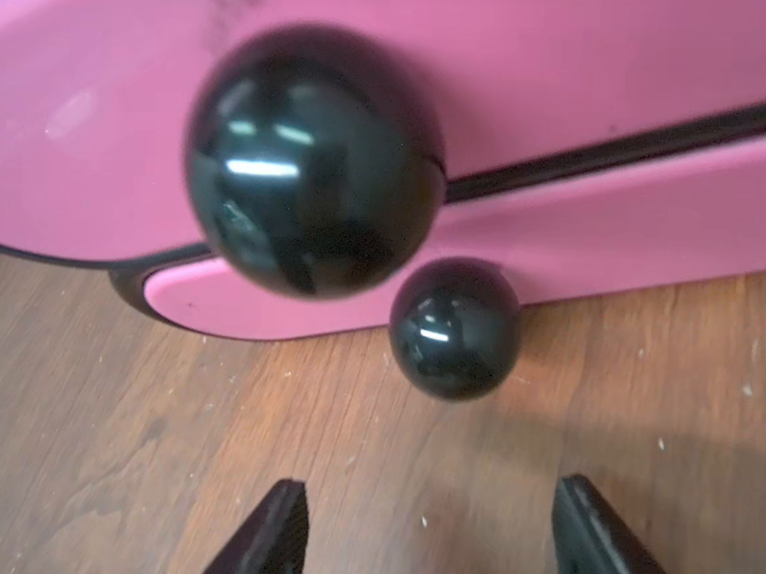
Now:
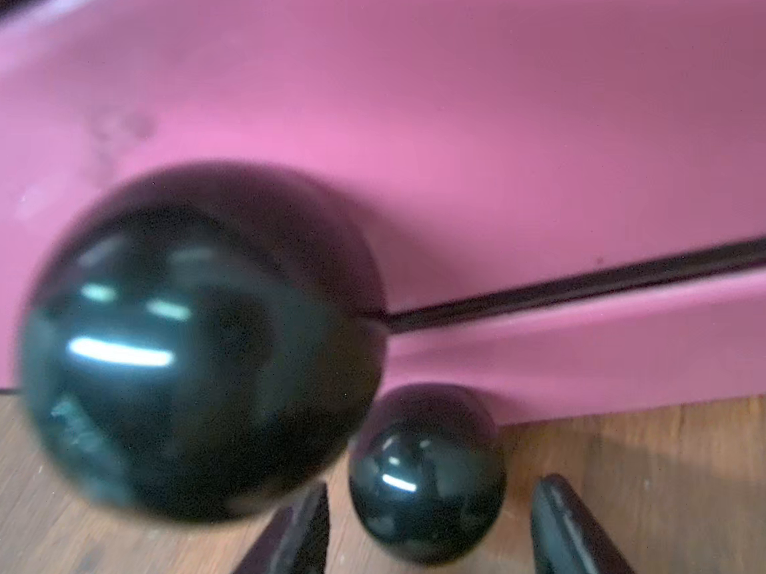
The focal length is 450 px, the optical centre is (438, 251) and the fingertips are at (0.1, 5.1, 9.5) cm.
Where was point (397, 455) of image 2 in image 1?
[432, 313]
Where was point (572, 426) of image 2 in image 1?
[579, 306]
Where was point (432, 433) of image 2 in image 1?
[461, 295]
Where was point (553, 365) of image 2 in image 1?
[566, 240]
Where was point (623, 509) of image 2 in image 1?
[619, 373]
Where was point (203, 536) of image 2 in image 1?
[254, 403]
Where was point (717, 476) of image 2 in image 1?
[703, 344]
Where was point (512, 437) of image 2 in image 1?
[529, 312]
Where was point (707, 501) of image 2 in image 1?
[693, 362]
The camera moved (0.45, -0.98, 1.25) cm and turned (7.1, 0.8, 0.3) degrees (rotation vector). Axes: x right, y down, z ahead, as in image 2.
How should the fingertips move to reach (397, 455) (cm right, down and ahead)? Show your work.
In image 1: (432, 313)
Lens distortion: small, but non-square pixels can throw off triangulation
Estimated depth ~ 7.8 cm
Right of the camera ~ -0.7 cm
Down from the camera ~ 3.3 cm
From the fingertips = (right, down, depth) - fingertips = (-0.7, 3.3, 7.8) - (0.1, 5.1, 9.5) = (-0.8, -1.8, -1.7) cm
Would the fingertips close on that exact spot? no
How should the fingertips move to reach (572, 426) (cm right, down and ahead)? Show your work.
In image 1: (579, 306)
Lens distortion: small, but non-square pixels can throw off triangulation
Estimated depth ~ 11.0 cm
Right of the camera ~ 3.3 cm
Down from the camera ~ 4.0 cm
From the fingertips = (right, down, depth) - fingertips = (3.3, 4.0, 11.0) - (0.1, 5.1, 9.5) = (3.2, -1.1, 1.5) cm
Would the fingertips close on that exact spot? no
